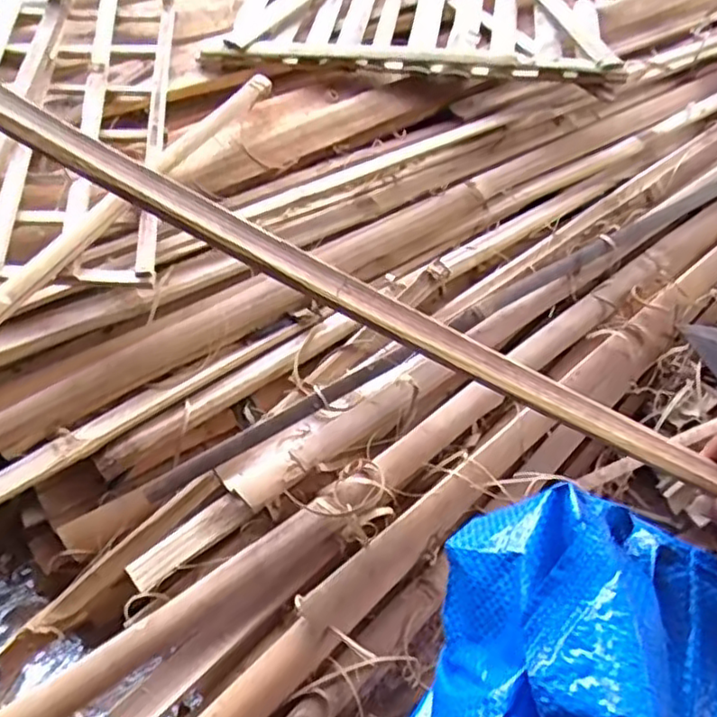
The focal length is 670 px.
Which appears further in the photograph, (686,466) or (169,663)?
(169,663)

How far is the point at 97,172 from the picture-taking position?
0.913ft

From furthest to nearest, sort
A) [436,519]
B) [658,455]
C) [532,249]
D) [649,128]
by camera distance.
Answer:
[649,128] > [532,249] > [436,519] > [658,455]

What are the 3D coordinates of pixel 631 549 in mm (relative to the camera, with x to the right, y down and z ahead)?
(145, 101, 354)

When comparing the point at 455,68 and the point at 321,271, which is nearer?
the point at 321,271

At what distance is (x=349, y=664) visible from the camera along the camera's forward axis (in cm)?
52.9

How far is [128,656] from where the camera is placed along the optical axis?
1.620ft

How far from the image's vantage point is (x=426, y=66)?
0.757m

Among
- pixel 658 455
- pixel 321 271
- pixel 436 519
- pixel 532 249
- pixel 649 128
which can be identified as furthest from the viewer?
pixel 649 128

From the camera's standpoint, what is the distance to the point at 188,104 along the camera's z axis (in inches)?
31.36

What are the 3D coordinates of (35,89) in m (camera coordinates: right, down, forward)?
(-0.338, -0.281, 0.715)

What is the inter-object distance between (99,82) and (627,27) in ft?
2.184

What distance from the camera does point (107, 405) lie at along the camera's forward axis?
1.986ft

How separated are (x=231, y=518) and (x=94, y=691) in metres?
0.155

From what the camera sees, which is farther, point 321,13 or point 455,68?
point 321,13

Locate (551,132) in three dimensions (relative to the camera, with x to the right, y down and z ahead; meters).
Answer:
(0.229, -0.268, 0.802)

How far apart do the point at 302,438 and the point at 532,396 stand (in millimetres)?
294

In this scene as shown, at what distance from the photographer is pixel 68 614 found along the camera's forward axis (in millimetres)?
533

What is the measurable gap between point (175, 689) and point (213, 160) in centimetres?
50.4

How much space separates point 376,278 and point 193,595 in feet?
1.133

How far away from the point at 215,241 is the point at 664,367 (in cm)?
52.7

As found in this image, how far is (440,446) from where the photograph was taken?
0.597 meters

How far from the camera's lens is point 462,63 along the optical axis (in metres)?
0.757
